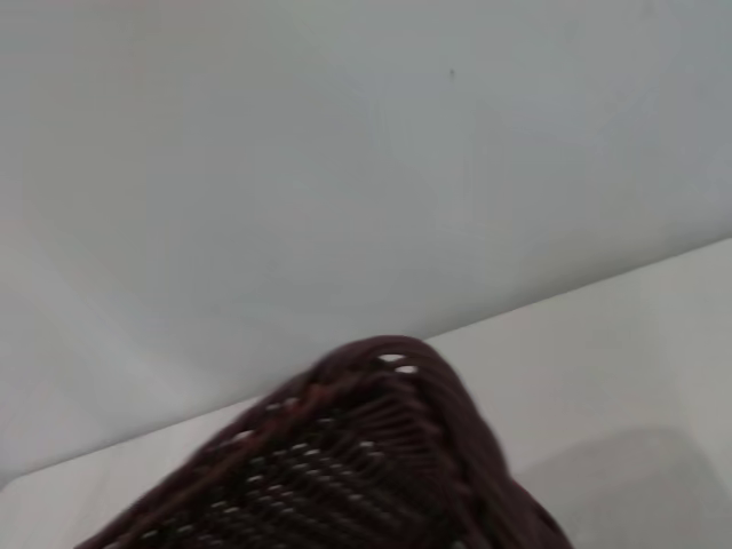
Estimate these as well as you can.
depth at point (5,304) = 504 mm.
Euclidean distance point (25,121) to point (559,124) = 292 mm.
depth at point (627,191) = 389 mm.
Euclidean distance point (565,79) to point (92,101) = 247 mm.
extra depth of point (10,279) over point (25,121) = 94 mm.
estimated depth of point (559,124) = 361 mm.
